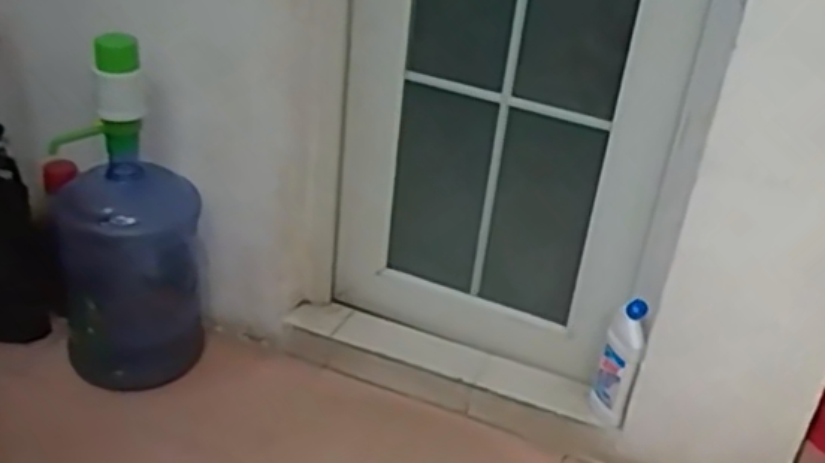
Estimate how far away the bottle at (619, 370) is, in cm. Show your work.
Edges: (636, 297), (603, 421)
Physical span: about 23.0 cm
Span in the image = sqrt((636 - 603)^2 + (421 - 297)^2) = 128 px
Focal length: about 870 px
Depth = focal length * physical span / span in the image = 870 * 23.0 / 128 = 156.3 cm
